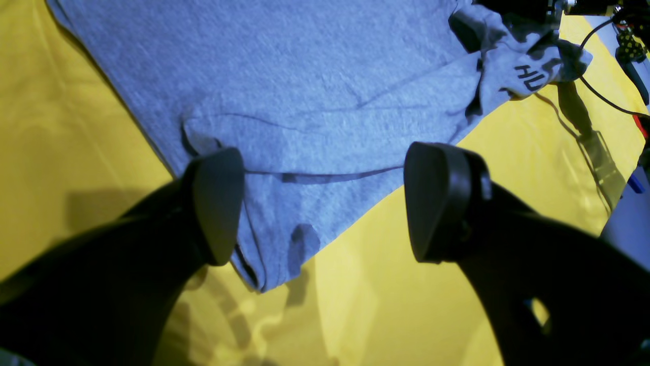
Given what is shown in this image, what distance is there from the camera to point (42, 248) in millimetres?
155

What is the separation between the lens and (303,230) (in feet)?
0.68

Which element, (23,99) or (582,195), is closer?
(23,99)

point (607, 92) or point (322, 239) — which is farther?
point (607, 92)

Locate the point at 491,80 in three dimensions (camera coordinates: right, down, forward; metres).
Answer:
(0.204, -0.134, 0.346)

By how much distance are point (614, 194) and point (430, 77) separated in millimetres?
380

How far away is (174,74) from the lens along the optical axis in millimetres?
204

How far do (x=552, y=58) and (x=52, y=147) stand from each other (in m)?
0.56

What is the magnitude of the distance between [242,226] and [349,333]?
0.372 feet

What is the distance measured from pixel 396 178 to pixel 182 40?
21.1cm

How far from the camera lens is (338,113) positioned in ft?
0.83

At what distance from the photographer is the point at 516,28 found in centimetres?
39.3

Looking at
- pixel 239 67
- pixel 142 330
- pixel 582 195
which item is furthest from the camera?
pixel 582 195

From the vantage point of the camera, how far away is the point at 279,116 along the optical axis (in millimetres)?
230

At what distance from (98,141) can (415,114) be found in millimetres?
266

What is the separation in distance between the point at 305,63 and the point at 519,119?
0.31 metres

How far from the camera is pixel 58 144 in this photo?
0.17 m

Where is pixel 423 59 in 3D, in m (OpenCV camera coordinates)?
(0.111, -0.151, 0.328)

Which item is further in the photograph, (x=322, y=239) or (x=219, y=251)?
(x=322, y=239)

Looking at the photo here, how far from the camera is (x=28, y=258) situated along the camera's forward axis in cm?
15.2

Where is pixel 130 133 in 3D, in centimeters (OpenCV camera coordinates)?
(-13.6, -3.5, 18.6)

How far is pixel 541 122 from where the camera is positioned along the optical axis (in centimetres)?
40.2

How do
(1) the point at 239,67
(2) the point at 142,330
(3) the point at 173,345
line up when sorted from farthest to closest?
(1) the point at 239,67, (3) the point at 173,345, (2) the point at 142,330
